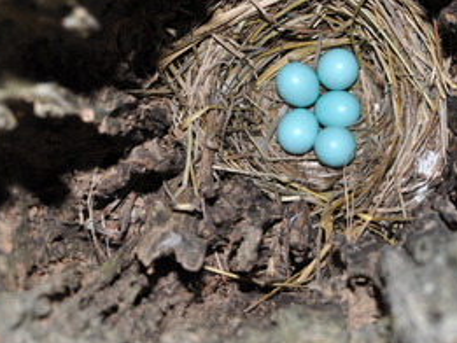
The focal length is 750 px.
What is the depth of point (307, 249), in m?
0.32
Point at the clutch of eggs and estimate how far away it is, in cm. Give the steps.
Location: (324, 111)
Edges: (319, 160), (326, 51)
Apparent size = √((326 - 319)² + (160 - 51)²) = 109 px
Actual size ≈ 5.0 cm
Distance = focal length × actual size / apparent size = 750 × 5.0 / 109 = 34.4 cm
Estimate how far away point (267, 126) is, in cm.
36.0
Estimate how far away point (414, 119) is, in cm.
33.0
